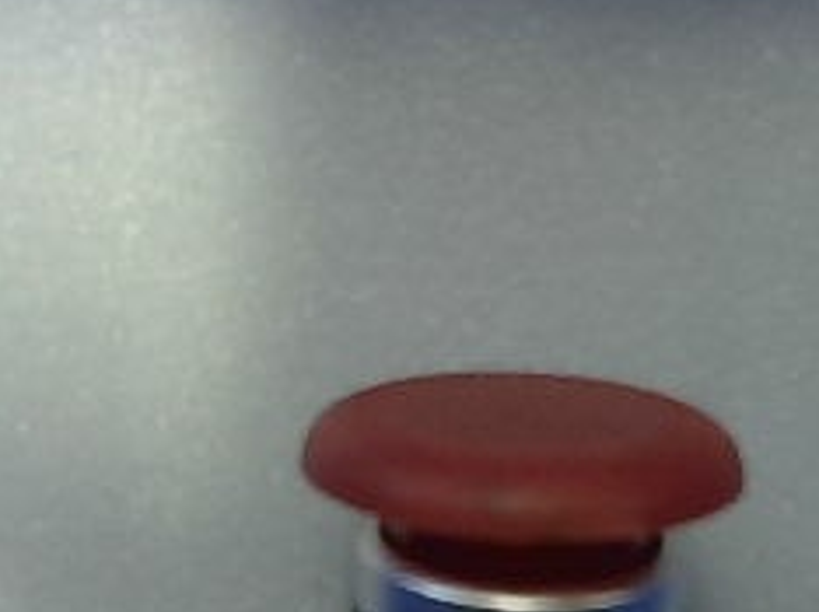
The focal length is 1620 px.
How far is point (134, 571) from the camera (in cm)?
18.7
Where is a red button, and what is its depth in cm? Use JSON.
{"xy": [467, 456], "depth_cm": 14.5}
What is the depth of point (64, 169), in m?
0.181
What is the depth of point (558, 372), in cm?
18.4
